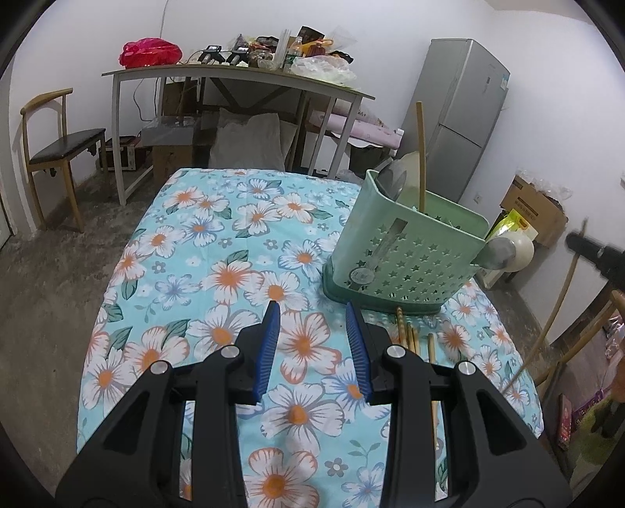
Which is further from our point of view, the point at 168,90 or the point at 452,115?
the point at 452,115

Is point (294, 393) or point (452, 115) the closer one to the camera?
point (294, 393)

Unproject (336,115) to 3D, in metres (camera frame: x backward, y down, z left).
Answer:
(-1.717, -1.072, -0.183)

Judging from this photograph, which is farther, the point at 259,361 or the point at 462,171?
the point at 462,171

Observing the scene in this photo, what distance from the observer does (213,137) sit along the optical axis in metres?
1.161

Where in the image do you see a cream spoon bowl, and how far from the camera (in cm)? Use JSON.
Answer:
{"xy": [401, 174], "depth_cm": 18.7}

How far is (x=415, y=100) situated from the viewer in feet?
6.006

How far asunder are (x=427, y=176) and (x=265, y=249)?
1.990 m

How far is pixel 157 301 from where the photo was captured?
0.201 meters

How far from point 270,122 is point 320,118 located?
1.490 ft

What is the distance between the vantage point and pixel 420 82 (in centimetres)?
171.7

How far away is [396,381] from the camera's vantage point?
65 millimetres

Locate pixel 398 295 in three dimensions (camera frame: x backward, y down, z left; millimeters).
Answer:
(-267, 54, -99)

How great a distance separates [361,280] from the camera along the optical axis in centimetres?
25.6

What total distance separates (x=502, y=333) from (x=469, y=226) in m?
0.211

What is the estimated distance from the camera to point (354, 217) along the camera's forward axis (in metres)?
0.240

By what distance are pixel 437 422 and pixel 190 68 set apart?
117.0cm

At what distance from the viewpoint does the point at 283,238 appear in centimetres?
31.3
